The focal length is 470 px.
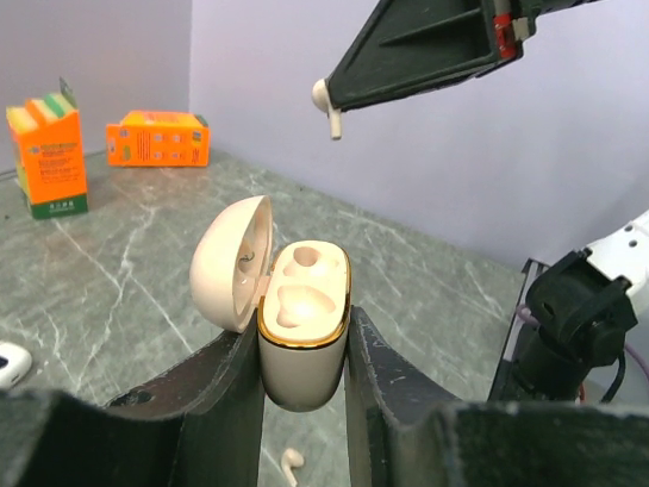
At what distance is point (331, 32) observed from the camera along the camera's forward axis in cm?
75.7

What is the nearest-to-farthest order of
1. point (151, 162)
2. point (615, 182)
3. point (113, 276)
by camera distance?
point (113, 276) < point (615, 182) < point (151, 162)

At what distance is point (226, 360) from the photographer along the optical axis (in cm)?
9.7

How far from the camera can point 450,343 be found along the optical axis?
0.54 m

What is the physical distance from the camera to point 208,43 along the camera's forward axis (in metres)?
0.88

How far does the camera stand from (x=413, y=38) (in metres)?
0.23

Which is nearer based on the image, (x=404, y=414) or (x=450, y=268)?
(x=404, y=414)

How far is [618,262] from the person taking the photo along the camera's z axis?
411 mm

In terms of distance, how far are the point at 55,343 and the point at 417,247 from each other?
19.66 inches

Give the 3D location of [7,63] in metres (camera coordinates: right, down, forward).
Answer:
(-0.435, -0.247, 0.647)

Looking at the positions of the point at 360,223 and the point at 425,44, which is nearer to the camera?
the point at 425,44

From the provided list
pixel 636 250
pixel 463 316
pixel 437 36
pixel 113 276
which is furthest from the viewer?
pixel 463 316

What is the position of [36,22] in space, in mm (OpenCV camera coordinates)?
(-401, -308, 656)

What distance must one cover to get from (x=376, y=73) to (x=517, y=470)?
22.1 cm

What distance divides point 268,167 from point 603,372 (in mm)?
655

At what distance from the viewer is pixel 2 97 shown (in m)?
0.66

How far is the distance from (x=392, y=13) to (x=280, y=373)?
0.610 ft

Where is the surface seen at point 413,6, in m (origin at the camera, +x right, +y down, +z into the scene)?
(0.043, -0.113, 0.224)

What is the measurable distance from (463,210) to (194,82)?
1.884ft

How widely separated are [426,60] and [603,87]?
1.670ft

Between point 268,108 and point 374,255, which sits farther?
point 268,108

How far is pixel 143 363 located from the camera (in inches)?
17.12

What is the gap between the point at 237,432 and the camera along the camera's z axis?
95 millimetres
